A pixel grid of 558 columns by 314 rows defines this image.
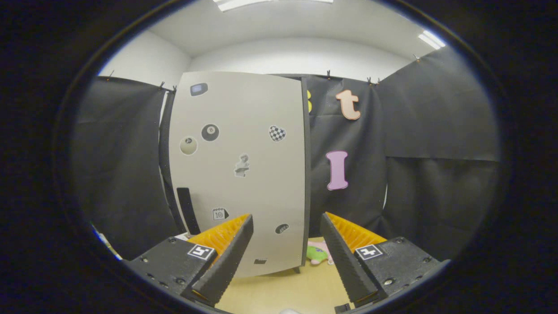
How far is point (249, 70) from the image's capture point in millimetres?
1070

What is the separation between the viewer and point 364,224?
83.7 centimetres

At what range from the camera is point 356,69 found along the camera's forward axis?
946mm

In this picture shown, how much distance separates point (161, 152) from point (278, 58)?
135.4cm

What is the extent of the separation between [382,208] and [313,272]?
781 mm

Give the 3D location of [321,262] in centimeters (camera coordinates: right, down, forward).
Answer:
(18.1, 52.3, 45.7)

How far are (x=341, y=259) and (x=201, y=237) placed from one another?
0.345ft

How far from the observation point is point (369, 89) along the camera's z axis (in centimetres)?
82.9

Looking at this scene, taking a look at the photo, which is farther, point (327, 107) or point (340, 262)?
point (327, 107)

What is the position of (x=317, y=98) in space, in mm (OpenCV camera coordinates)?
(247, -443, 865)

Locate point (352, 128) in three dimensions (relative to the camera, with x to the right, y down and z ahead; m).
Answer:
(0.464, -0.217, 0.843)

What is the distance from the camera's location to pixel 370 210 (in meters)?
0.836

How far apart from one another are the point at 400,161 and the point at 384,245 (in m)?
1.015

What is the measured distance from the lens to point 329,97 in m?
0.862

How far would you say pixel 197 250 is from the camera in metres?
0.063

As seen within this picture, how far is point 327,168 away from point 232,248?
842mm

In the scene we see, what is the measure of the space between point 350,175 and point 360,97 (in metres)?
0.630

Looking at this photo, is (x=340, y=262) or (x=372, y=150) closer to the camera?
(x=340, y=262)

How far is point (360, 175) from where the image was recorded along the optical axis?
0.845 m

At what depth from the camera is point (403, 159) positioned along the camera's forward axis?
72.6cm
